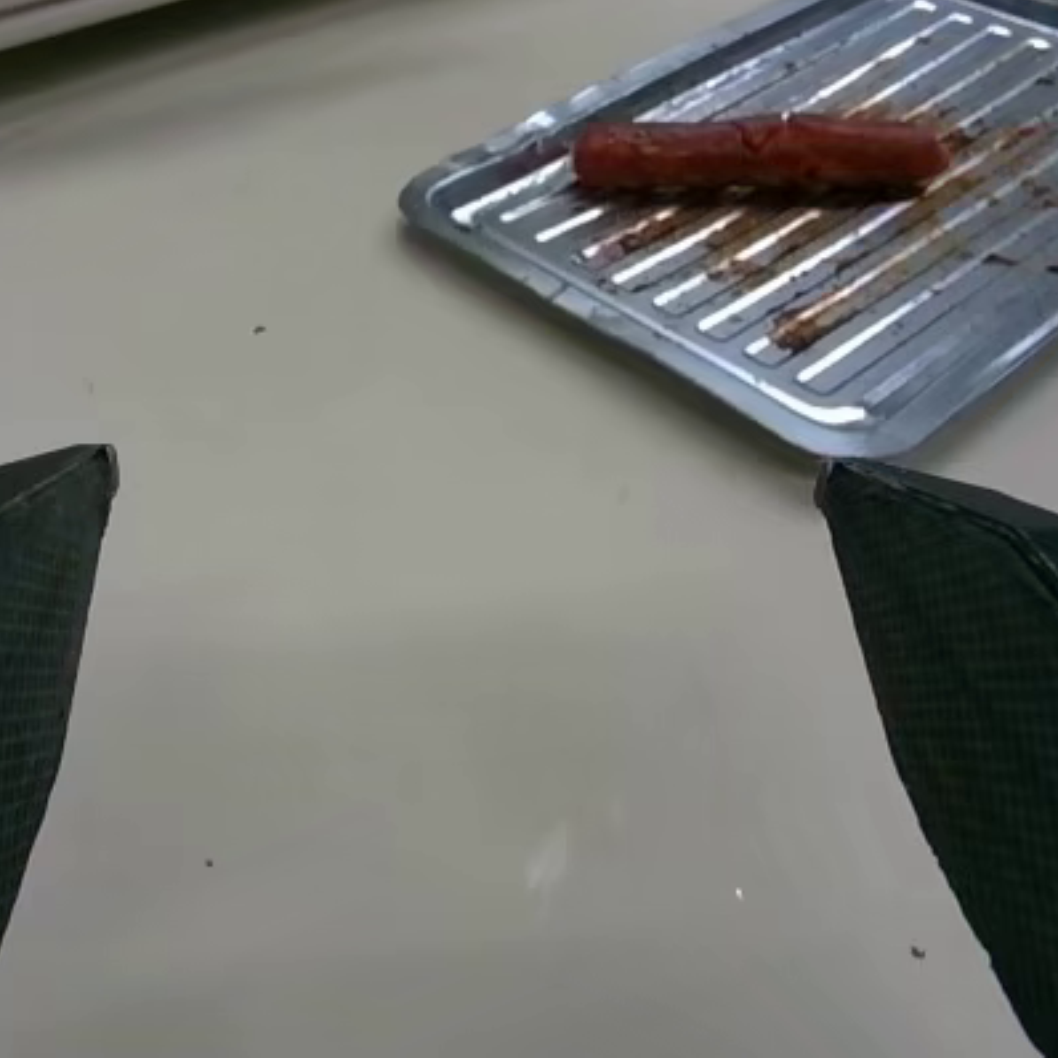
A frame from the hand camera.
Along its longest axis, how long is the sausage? 9.2 centimeters
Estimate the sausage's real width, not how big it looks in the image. 1.7 centimeters
